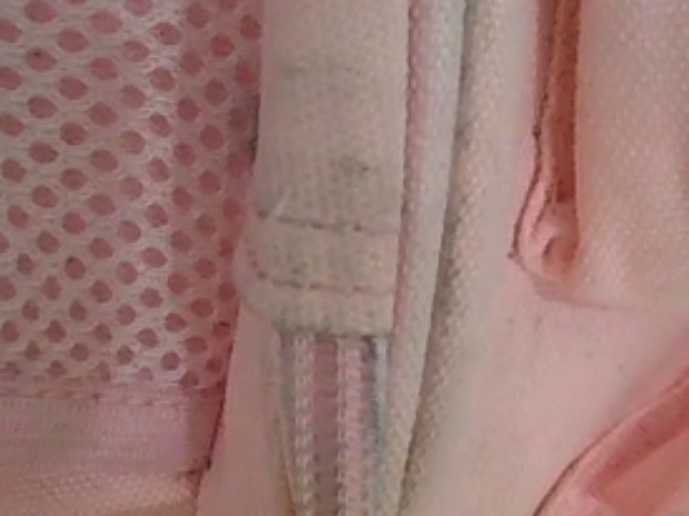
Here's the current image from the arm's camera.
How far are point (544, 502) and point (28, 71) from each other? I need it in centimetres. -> 8.9
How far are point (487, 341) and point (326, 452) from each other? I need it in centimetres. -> 2.5
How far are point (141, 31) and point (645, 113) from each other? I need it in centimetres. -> 4.9
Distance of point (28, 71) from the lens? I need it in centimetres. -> 8.5
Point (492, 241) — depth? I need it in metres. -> 0.095
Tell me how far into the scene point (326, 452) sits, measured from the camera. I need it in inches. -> 3.3
